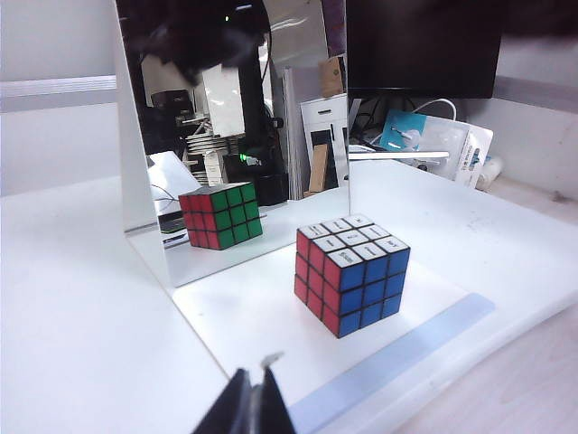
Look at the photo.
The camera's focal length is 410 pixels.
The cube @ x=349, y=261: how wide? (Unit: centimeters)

about 7.7 cm

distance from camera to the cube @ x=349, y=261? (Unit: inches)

about 10.0 in

